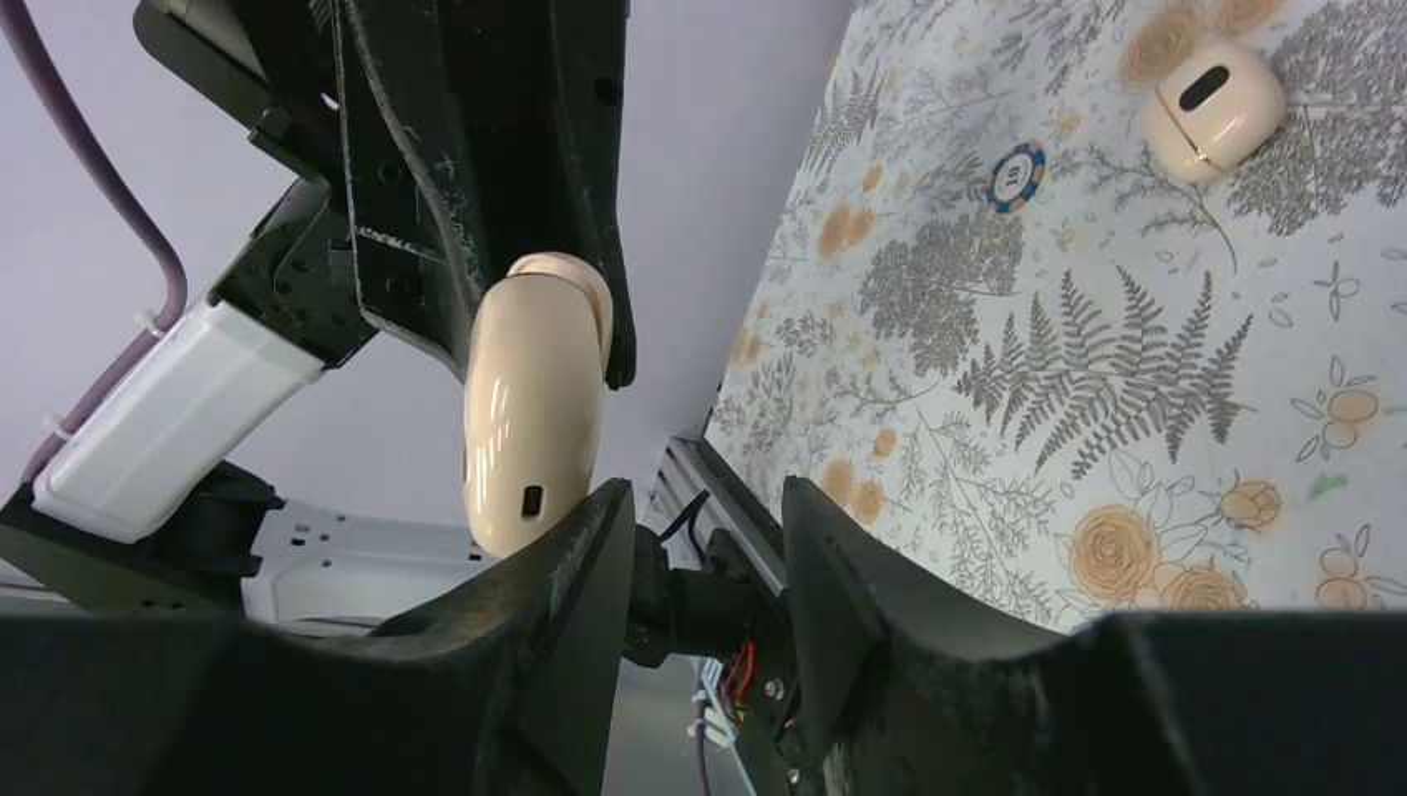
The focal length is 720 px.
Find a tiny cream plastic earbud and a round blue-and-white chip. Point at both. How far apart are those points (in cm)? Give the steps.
Tiny cream plastic earbud: at (540, 344), depth: about 11.4 cm
Round blue-and-white chip: at (1017, 173), depth: about 40.0 cm
Difference across the image: about 23.3 cm
Depth difference = 40.0 - 11.4 = 28.6 cm
Total distance = sqrt(difference across the image^2 + depth difference^2) = sqrt(23.3^2 + 28.6^2) = 36.9 cm
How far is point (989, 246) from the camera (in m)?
0.410
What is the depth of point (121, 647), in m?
0.033
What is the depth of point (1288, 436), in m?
0.245
